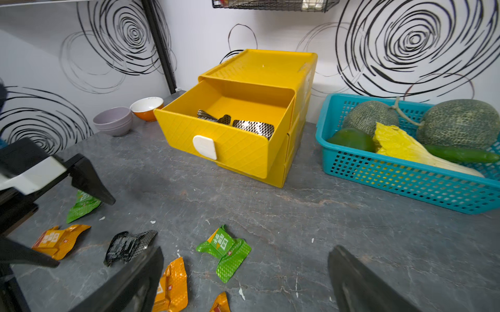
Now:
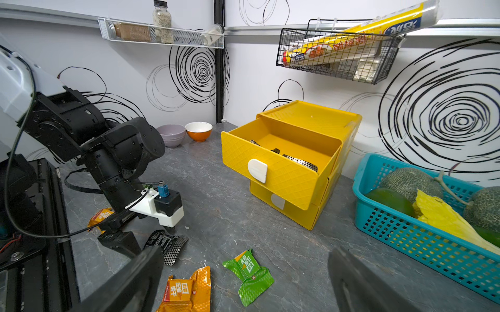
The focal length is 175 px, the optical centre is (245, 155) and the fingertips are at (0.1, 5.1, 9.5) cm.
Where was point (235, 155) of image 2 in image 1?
[178, 135]
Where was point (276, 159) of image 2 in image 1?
[221, 130]
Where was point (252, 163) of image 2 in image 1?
[197, 141]
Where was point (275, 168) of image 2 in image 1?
[223, 141]
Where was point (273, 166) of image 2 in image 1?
[220, 139]
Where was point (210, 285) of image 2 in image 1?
[185, 275]
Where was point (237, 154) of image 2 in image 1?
[179, 132]
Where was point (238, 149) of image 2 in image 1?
[179, 127]
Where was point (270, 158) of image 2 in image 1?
[215, 130]
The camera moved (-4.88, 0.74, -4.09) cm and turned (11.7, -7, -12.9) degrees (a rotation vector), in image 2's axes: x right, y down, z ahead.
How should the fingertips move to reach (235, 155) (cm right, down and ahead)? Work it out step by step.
Same point in image 1: (178, 135)
Lens distortion: small
Corrected for the turn = (178, 135) rotated by (-11.7, 7, 12.9) degrees = (204, 159)
Shift in x = 204 - 235 = -31 px
Pixels from centre = 204 - 245 = -41 px
Depth = (focal length * move right - pixels from centre * move ahead) / shift = (175 * (-4.88) - (-41) * (-4.09)) / (-31) = (-854 - 167.69) / (-31) = -1021.69 / (-31) = 33.0 cm
Right of the camera = (x - centre x) * depth / focal length = (235 - 245) * 33.0 / 175 = -1.9 cm
Down from the camera = (y - centre y) * depth / focal length = (155 - 155) * 33.0 / 175 = 0.0 cm
Offset = (right, down, depth) - fingertips = (-1.9, 0.0, 33.0) - (0.1, 5.1, 9.5) = (-2.0, -5.1, 23.5) cm
Between the fingers? no
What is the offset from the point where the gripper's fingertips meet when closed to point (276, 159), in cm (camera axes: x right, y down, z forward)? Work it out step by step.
Same point in image 1: (221, 130)
Lens distortion: small
Corrected for the turn = (221, 130) rotated by (-11.7, 7, 12.9) degrees = (245, 163)
Shift in x = 245 - 276 = -31 px
Pixels from centre = 245 - 245 = 0 px
Depth = (focal length * move right - pixels from centre * move ahead) / shift = (175 * (-4.88) - 0 * (-4.09)) / (-31) = (-854 - 0) / (-31) = -854 / (-31) = 27.5 cm
Right of the camera = (x - centre x) * depth / focal length = (276 - 245) * 27.5 / 175 = 4.9 cm
Down from the camera = (y - centre y) * depth / focal length = (159 - 155) * 27.5 / 175 = 0.6 cm
Offset = (right, down, depth) - fingertips = (4.9, 0.6, 27.5) - (0.1, 5.1, 9.5) = (4.8, -4.5, 18.0) cm
Between the fingers? no
